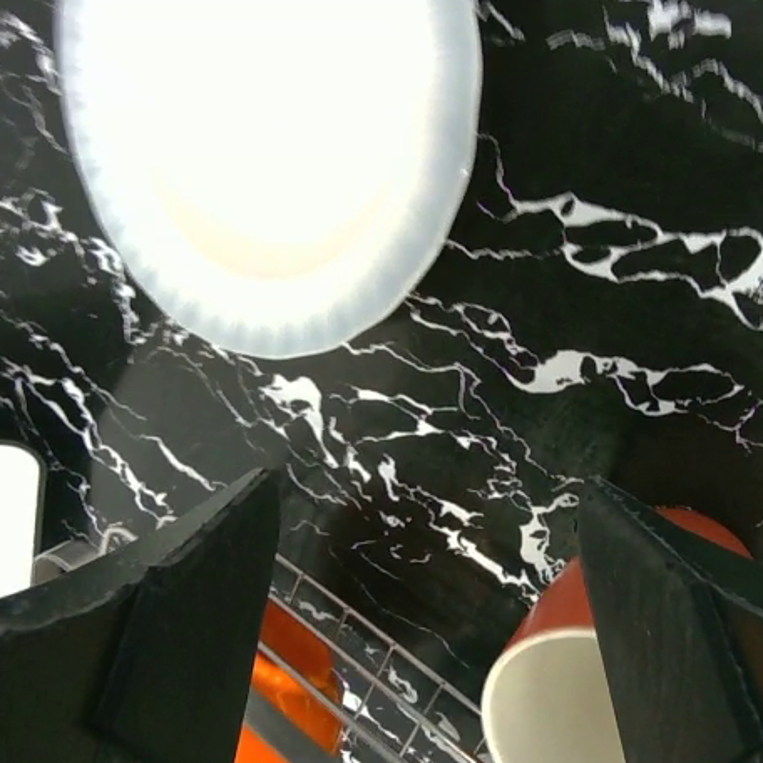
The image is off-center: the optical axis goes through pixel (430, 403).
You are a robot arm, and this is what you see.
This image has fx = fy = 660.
I need the 3D location of the orange mug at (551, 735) in the camera's coordinate frame (x right, y down, z forward). What is it in centimetres?
Answer: (3.8, 10.5, 20.6)
